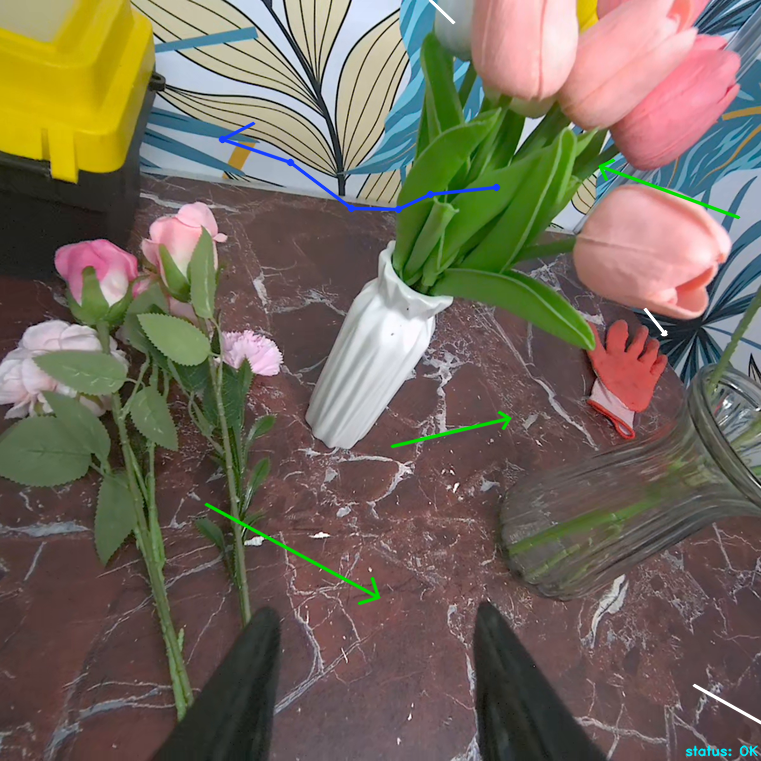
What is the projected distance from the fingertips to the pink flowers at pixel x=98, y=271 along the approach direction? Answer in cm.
Close to 23.6 centimetres.
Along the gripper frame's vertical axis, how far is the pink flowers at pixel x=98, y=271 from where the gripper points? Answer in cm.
A correction of 1.6 centimetres up.
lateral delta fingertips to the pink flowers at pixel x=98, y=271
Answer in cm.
My estimate is 19.4 centimetres left.
